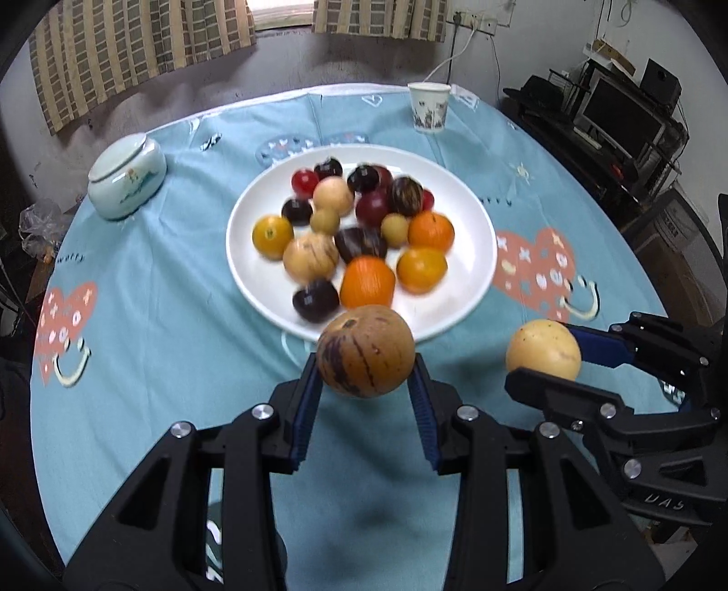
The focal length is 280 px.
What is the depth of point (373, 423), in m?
0.186
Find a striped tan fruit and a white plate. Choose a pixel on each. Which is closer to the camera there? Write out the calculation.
Striped tan fruit: at (365, 353), depth ≈ 9.7 cm
White plate: at (264, 282), depth ≈ 22.6 cm
Compare the depths: 9.7 < 22.6
Closer to the camera: striped tan fruit
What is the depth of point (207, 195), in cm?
30.0
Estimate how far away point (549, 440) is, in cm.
5.9
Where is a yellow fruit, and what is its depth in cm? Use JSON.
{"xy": [271, 230], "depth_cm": 21.9}
